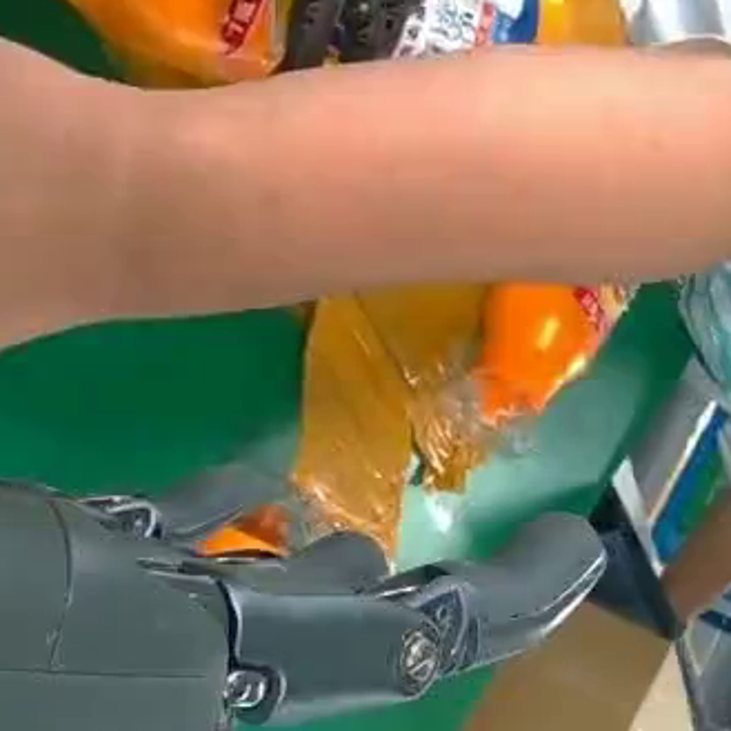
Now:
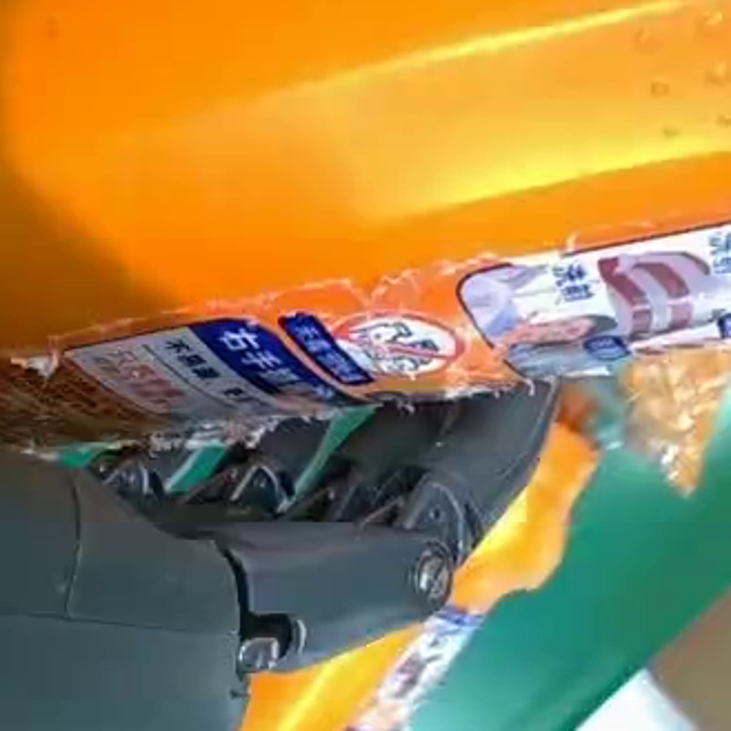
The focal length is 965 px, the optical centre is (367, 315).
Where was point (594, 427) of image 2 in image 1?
[287, 534]
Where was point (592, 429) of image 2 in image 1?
[286, 537]
